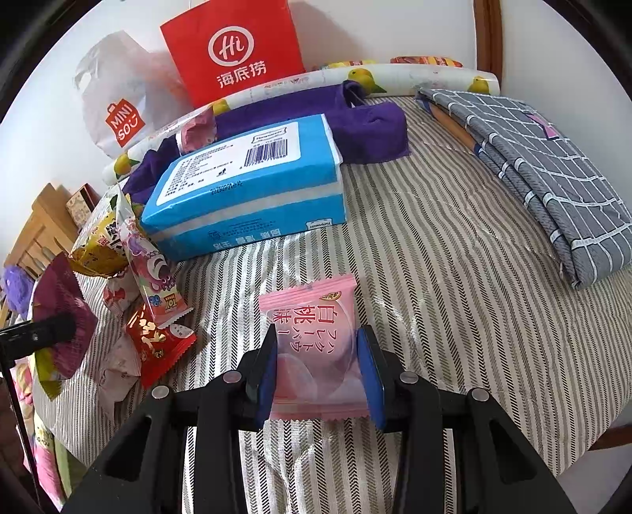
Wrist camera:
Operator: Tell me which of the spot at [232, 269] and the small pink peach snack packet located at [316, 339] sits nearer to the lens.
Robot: The small pink peach snack packet located at [316, 339] is nearer.
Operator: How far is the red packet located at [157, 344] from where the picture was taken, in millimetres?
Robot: I'd say 127 mm.
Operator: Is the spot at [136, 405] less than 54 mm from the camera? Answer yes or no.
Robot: No.
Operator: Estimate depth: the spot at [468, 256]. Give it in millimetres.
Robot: About 144 mm from the camera.
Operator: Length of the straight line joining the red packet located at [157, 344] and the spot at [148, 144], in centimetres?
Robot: The distance is about 42.9 cm.
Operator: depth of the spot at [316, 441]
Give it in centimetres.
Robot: I'd estimate 10.1 cm.
